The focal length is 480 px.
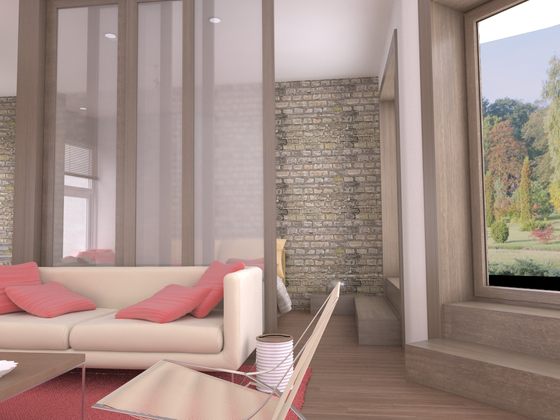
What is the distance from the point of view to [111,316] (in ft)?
11.1

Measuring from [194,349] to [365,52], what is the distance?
4361mm

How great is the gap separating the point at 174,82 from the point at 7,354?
261 cm

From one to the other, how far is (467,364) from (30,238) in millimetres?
3629

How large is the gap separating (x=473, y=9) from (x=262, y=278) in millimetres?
2713

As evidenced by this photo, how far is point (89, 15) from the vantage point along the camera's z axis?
14.6 ft

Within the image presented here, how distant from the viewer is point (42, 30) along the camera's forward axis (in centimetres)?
443

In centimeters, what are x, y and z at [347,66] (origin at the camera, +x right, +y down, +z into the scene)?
(89, -189, 639)

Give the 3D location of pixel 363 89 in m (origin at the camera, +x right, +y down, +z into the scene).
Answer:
(1.18, -1.69, 6.81)

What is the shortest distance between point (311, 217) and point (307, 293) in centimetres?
106

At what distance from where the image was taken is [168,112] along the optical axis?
4230 millimetres

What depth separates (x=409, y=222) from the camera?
3.84 meters

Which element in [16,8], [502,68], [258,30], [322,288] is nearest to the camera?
[502,68]

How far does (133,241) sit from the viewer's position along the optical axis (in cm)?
419

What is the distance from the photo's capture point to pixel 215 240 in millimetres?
4054

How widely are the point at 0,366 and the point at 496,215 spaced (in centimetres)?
325

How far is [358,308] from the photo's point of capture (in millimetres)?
5055

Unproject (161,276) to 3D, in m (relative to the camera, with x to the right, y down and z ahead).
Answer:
(-0.94, 0.52, 3.83)

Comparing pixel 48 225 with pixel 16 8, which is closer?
pixel 48 225

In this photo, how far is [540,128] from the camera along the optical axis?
11.0ft

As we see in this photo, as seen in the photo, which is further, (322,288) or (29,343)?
(322,288)

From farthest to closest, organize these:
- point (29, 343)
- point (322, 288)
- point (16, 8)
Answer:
point (322, 288), point (16, 8), point (29, 343)

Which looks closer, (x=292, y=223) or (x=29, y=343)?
(x=29, y=343)
